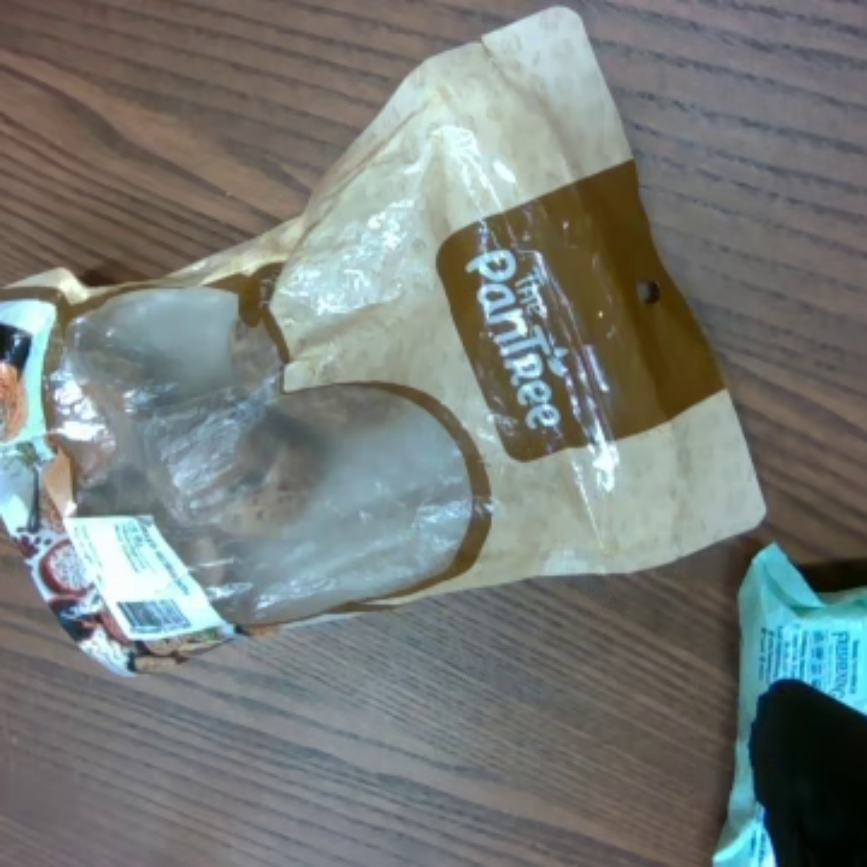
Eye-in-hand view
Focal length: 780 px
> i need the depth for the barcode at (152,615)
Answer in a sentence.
The photo places the barcode at (152,615) at a depth of 253 millimeters.
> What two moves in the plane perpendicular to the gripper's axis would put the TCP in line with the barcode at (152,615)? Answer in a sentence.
The in-plane displacement from the gripper axis to the barcode at (152,615) amounts to 74 millimeters left and 89 millimeters down.
